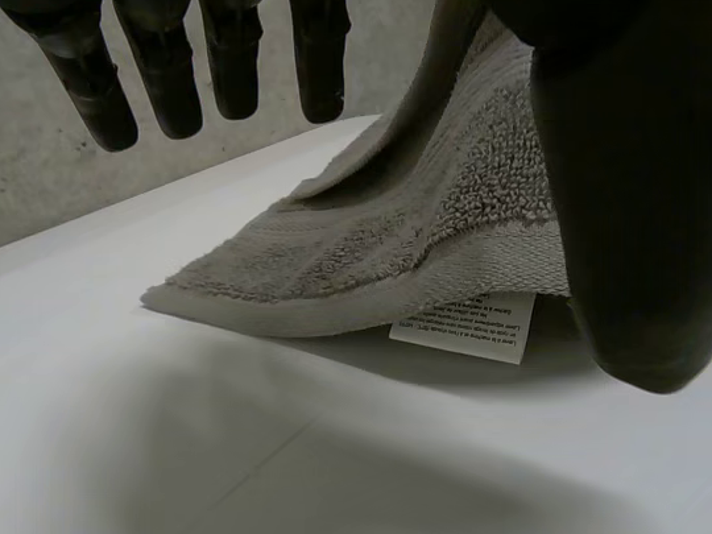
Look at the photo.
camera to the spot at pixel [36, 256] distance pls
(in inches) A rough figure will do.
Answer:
The spot at pixel [36, 256] sits about 19 inches away.
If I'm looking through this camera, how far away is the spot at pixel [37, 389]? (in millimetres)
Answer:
Its depth is about 308 millimetres.
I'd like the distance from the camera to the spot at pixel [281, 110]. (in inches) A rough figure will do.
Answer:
The camera is 32 inches from the spot at pixel [281, 110].
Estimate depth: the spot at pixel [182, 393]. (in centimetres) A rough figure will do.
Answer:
The spot at pixel [182, 393] sits about 31 centimetres away.
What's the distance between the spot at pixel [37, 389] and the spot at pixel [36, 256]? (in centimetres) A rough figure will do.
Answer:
I get 23 centimetres.
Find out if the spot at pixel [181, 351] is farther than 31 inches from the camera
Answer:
Nope.
